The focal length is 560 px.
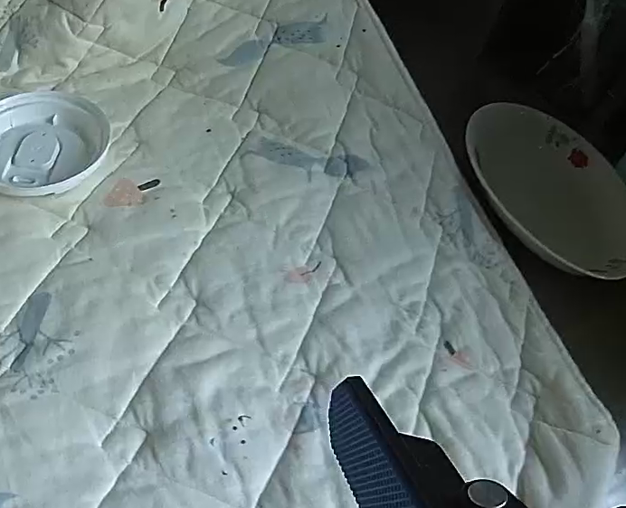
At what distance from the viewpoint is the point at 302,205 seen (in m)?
0.350

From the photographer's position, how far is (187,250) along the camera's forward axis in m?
0.306

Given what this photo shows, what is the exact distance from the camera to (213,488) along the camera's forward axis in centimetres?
23.4

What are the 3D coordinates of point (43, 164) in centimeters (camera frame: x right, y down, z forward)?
(-16.2, -5.6, 30.7)

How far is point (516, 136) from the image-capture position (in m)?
0.459

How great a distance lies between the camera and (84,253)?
0.286m

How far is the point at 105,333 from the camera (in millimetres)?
262

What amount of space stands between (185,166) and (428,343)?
18.5 centimetres

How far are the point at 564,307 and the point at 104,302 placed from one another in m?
0.311

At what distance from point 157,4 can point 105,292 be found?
22.7 cm

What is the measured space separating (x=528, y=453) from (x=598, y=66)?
17.22 inches

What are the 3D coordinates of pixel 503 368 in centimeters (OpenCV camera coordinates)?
(11.8, 6.7, 31.9)

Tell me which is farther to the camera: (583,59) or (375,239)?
(583,59)

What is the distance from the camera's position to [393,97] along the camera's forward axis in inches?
16.07

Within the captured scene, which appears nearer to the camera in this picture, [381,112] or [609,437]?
[609,437]

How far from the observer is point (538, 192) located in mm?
442

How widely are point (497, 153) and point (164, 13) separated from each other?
0.285 metres

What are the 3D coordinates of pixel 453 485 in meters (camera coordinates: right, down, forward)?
(0.025, 0.038, 0.086)

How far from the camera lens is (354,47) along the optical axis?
41.4 cm

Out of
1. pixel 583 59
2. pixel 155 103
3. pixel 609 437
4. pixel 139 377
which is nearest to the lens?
pixel 139 377

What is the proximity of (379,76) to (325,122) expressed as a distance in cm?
6.3

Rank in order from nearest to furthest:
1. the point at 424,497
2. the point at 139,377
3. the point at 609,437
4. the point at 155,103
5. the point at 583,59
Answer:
the point at 424,497 < the point at 139,377 < the point at 609,437 < the point at 155,103 < the point at 583,59

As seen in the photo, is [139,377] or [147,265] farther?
[147,265]
